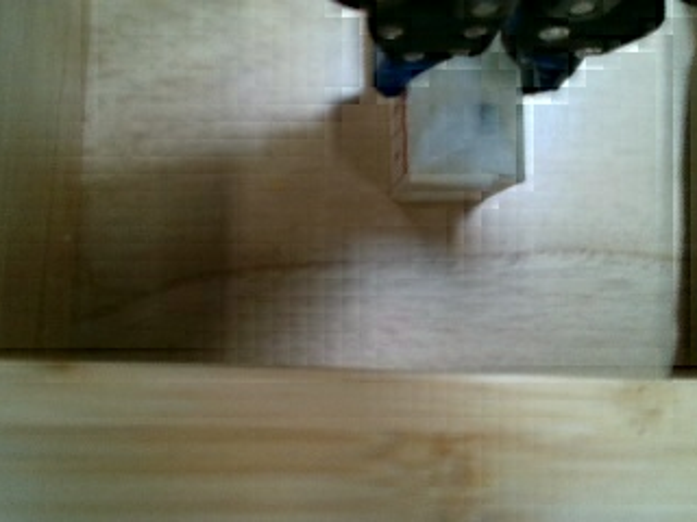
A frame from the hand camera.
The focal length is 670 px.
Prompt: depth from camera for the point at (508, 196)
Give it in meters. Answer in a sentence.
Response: Looking through the camera, the point at (508, 196) is about 0.21 m away.

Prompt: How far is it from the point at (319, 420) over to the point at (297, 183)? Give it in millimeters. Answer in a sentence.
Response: The real-world distance between the point at (319, 420) and the point at (297, 183) is approximately 111 mm.

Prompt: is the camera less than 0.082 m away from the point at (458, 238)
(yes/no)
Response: No

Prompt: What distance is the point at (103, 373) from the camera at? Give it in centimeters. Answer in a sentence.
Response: Measured from the camera, the point at (103, 373) is 10 cm away.

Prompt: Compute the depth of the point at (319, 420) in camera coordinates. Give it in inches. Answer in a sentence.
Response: The point at (319, 420) appears at a camera distance of 4 in.

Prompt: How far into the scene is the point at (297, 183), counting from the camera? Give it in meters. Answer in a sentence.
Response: Along the camera's viewing axis, the point at (297, 183) is 0.20 m out.

